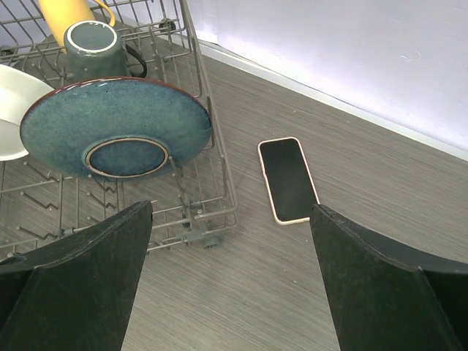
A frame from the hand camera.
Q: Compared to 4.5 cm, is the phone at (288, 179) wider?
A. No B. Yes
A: B
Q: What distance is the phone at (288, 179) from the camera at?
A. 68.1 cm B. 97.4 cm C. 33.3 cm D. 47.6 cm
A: D
